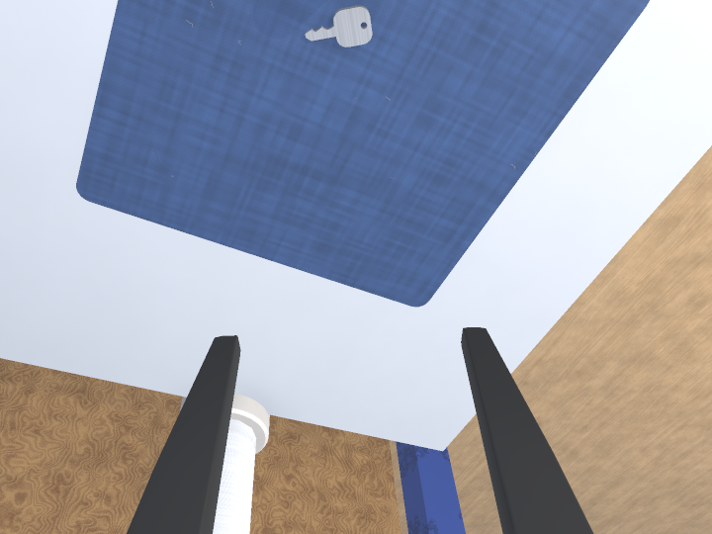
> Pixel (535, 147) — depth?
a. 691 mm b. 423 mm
b
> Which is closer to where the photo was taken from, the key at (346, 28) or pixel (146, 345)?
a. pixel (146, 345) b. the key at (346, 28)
b
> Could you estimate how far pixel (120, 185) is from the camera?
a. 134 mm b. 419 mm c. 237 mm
b
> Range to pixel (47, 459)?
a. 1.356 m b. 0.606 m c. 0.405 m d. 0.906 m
b
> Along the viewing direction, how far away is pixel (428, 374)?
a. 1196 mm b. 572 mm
b
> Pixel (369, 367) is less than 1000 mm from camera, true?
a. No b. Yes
b
